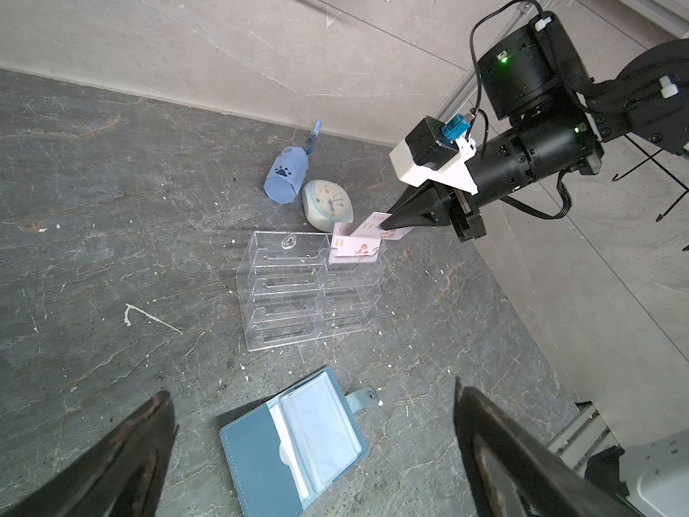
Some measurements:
### What's the range from the camera to point (x=199, y=92) in centimetres? Leave out the unit.
53.0

### How much more depth does point (x=279, y=95) have than point (x=219, y=459) in centimetres? Leave out the unit.
31.4

### Who's farther from the camera here, point (x=554, y=407) or point (x=86, y=288)?
point (x=554, y=407)

### I need to know if point (x=67, y=173) is closer than 20 centimeters to the camera. Yes or no?
no

### What's the 3D distance point (x=271, y=315) to point (x=86, y=288) in centimetres? Leave out the unit.
20.7

### In this picture, how far from the camera is point (x=271, y=315) in centimetres? Leave out the unit.
35.7

